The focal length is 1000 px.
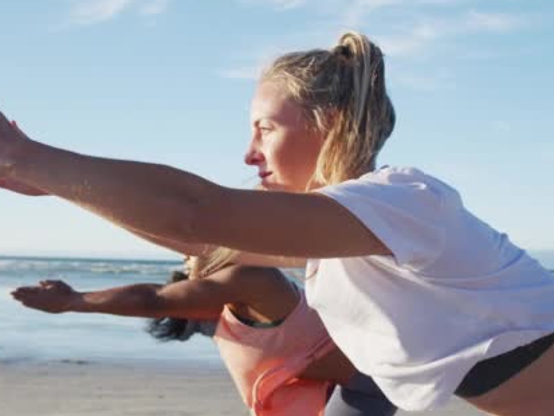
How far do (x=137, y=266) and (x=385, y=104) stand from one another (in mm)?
31794

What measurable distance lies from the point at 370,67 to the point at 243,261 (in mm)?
931

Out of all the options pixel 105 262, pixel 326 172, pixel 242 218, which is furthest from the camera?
pixel 105 262

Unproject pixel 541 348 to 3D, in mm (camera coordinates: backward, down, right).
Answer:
(-2143, 298, 562)

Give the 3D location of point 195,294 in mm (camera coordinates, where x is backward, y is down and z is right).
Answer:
(-3296, 284, -269)

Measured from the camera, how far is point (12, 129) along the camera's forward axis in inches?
65.4

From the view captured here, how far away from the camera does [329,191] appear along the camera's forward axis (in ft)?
5.93

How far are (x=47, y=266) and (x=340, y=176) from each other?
30.8 meters

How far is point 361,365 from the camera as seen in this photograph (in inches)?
86.4

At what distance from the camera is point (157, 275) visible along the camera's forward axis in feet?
89.8

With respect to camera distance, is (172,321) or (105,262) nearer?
(172,321)

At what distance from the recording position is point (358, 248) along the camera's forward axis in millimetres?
1814

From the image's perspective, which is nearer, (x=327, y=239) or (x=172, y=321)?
(x=327, y=239)

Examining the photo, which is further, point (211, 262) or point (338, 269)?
point (211, 262)

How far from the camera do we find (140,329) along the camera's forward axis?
11192 millimetres

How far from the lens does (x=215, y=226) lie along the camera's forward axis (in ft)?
5.52

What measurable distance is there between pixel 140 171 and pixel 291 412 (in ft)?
6.18

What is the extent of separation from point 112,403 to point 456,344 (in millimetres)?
4783

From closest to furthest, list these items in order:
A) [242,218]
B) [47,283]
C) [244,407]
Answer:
[242,218]
[47,283]
[244,407]

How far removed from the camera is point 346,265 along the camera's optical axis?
2.06 meters

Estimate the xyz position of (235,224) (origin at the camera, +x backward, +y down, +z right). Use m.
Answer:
(-1.69, 0.03, -0.07)

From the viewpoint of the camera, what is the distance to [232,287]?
3.26 meters

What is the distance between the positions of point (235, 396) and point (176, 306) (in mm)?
3858
